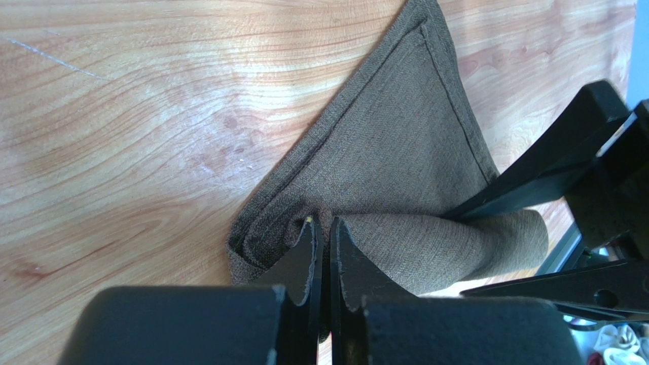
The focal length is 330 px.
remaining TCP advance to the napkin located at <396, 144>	6 centimetres
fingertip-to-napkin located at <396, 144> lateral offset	right: 4 centimetres
